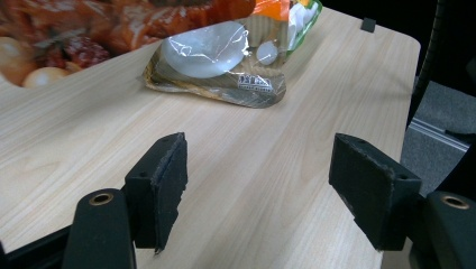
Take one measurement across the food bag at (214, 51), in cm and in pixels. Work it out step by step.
Actual span ≈ 13.3 cm
Opposite edges: (156, 50), (285, 54)
Apparent span = √((285 − 156)² + (54 − 50)²) = 129 px
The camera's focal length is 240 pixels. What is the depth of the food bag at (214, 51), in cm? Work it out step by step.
Depth = focal length × actual span ÷ apparent span = 240 × 13.3 ÷ 129 = 24.7 cm
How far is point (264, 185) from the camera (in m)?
0.19
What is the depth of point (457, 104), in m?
1.34
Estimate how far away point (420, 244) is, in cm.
6.6
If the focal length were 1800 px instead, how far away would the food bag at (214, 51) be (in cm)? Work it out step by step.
Depth = focal length × actual span ÷ apparent span = 1800 × 13.3 ÷ 129 = 185.6 cm
